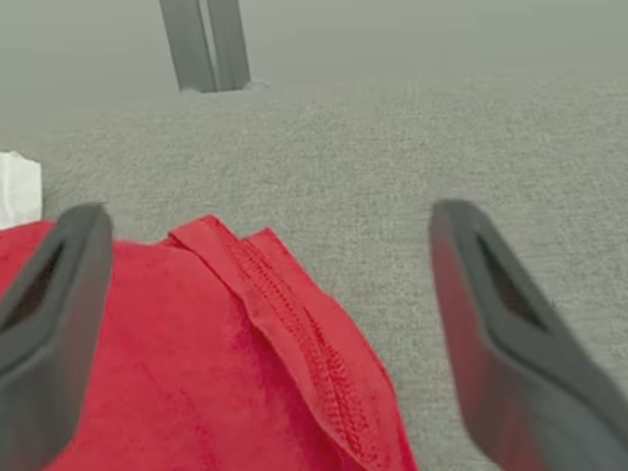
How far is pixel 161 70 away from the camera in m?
0.782

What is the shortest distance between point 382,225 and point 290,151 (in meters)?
0.083

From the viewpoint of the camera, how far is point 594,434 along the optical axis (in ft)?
0.254

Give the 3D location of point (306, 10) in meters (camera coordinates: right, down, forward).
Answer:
(-0.006, -0.211, 0.739)

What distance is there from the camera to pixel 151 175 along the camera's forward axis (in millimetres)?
388

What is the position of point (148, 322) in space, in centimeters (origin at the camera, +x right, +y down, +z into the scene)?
(-5.1, 2.7, 24.9)

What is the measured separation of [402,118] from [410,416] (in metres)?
0.196

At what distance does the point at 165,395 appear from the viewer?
0.775 feet

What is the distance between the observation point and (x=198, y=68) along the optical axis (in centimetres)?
78.2

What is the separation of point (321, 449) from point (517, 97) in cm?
25.3

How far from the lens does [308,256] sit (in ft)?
1.046

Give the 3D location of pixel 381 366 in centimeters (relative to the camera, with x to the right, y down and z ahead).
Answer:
(2.1, 4.0, 25.6)

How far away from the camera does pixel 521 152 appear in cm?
37.0

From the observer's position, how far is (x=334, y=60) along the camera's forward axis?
76.3cm

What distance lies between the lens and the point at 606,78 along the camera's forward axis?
429 millimetres
